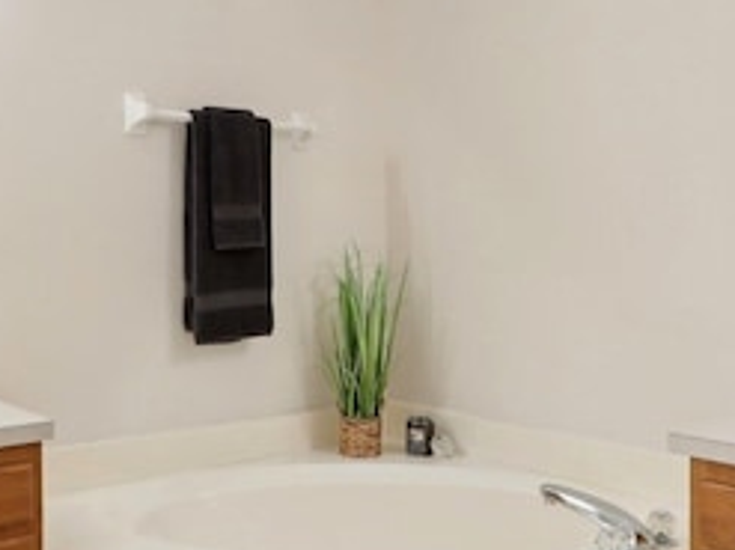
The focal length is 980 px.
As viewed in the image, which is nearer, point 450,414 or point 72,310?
point 72,310

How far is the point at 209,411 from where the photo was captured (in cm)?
311

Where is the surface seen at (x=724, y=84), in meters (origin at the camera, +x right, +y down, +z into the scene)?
(0.92, -0.50, 2.53)

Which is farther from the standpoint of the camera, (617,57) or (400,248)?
(400,248)

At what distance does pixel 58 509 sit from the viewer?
265cm

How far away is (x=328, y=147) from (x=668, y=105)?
1.19 metres

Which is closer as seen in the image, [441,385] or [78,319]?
[78,319]

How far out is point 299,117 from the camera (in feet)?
10.5

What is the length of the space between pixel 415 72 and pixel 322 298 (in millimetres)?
849

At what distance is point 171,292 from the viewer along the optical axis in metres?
3.01

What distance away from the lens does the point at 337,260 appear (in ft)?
11.2

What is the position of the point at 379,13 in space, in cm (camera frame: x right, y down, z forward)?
(4, -95, 350)

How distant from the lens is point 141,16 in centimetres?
291

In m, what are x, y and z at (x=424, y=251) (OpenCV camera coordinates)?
(0.19, -0.09, 3.40)

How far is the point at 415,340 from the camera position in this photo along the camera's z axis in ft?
11.3

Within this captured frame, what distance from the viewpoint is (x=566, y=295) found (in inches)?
116

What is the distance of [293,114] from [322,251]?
0.48 meters

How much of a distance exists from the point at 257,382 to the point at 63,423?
0.66 meters

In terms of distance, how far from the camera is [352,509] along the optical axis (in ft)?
10.00

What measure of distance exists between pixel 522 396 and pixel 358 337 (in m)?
0.57

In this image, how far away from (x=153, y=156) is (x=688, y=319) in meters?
1.61
